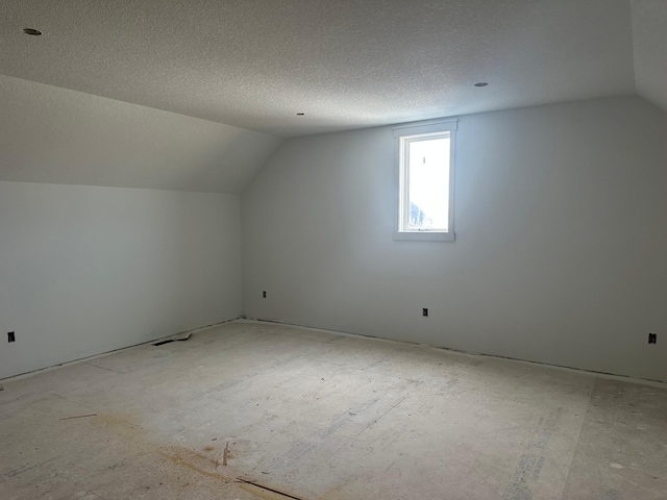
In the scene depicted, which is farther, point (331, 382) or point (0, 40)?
point (331, 382)

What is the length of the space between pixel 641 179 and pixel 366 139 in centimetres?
260

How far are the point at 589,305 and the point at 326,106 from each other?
2.85 metres

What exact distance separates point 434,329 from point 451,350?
0.89 ft

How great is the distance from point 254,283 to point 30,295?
8.60 feet

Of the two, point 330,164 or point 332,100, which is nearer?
point 332,100

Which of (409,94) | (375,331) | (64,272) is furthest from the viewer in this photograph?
(375,331)

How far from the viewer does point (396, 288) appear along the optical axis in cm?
492

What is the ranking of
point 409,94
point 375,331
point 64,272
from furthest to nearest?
point 375,331 > point 64,272 > point 409,94

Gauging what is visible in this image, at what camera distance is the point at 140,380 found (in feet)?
12.4

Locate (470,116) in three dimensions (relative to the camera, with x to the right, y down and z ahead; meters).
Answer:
(1.32, -1.29, 4.36)

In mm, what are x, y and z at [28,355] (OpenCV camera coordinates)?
(-2662, 924, 3959)

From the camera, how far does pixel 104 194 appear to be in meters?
4.55

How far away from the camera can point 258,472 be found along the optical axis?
2426 millimetres

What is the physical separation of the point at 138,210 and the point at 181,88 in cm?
201

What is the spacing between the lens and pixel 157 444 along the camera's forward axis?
107 inches

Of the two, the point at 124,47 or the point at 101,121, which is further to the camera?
the point at 101,121

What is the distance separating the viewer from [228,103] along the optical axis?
377 centimetres

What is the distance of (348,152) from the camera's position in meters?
5.15

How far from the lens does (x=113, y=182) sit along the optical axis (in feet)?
15.0

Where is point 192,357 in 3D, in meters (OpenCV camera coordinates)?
(-1.37, 1.04, 4.39)

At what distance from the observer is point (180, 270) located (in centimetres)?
535

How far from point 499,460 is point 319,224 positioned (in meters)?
3.46
